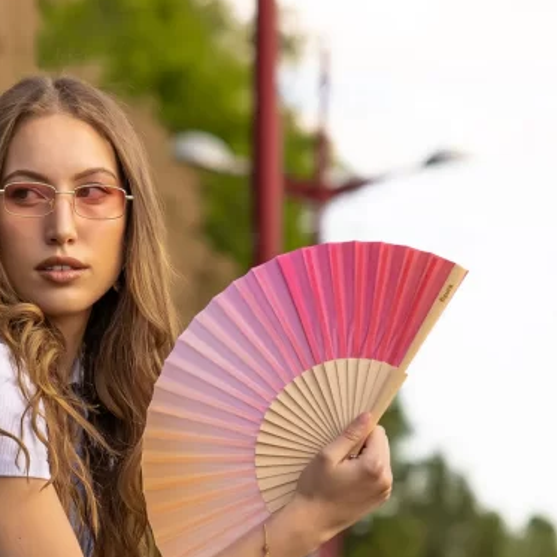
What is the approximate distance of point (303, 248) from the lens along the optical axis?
2703 mm

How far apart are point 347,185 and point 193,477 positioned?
16.7 meters

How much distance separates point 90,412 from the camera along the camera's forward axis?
299 centimetres

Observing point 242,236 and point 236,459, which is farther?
point 242,236

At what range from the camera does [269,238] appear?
1269cm

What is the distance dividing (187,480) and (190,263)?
504 inches

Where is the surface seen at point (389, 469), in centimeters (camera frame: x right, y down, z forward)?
(16, 28, 262)

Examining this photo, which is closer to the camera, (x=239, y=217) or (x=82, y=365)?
(x=82, y=365)

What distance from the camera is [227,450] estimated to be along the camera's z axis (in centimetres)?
275

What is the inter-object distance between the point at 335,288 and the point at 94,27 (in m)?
25.2

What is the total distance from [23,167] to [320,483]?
0.73 meters

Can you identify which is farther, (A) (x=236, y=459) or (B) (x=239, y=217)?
(B) (x=239, y=217)

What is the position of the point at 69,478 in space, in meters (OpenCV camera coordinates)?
(-0.31, 0.30, 2.66)

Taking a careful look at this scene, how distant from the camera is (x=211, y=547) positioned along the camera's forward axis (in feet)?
8.79

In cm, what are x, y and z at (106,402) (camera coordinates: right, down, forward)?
(-29, 21, 298)

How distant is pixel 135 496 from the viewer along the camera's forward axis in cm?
294

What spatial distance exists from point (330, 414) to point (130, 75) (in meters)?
25.1

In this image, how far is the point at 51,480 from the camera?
2.46m

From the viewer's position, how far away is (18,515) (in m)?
2.41

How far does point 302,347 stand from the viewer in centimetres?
275

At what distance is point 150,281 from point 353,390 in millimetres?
521
